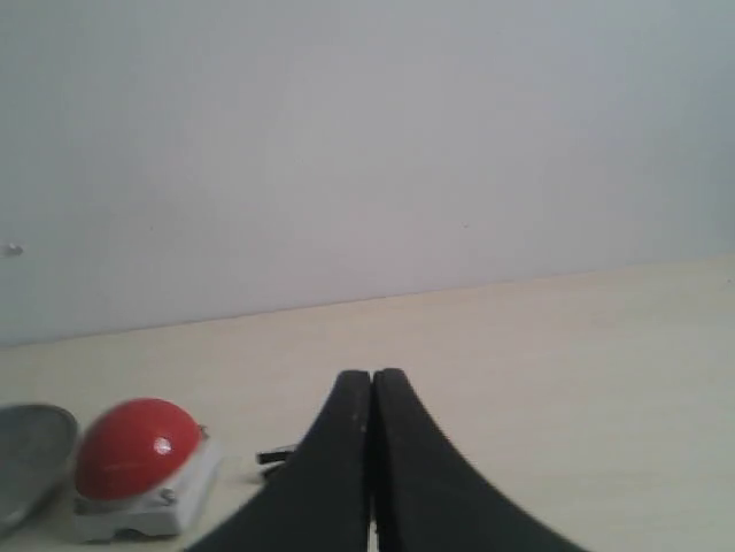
- What's the depth to the spot at [515, 214]?
(A) 52 inches (B) 26 inches
- (B)
- Looking at this photo, what's the depth of the spot at [368, 173]?
(A) 12 inches (B) 25 inches
- (B)
- From this vantage point, how far off is the spot at [512, 74]?
(A) 23 inches (B) 52 inches (C) 248 inches (D) 113 inches
- (A)
- Please compute the straight-line distance between the spot at [512, 74] and the spot at [492, 245].
(A) 24 inches (B) 14 inches (C) 43 inches (D) 8 inches
- (D)
- If I'm looking through this camera, how far away is the spot at [587, 215]?
(A) 37 inches (B) 73 inches (C) 52 inches (D) 26 inches
- (D)
